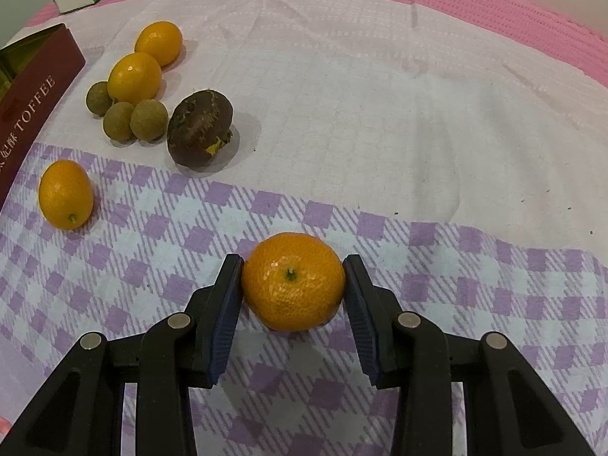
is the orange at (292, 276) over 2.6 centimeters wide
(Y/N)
Y
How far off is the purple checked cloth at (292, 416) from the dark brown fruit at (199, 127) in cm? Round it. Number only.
14
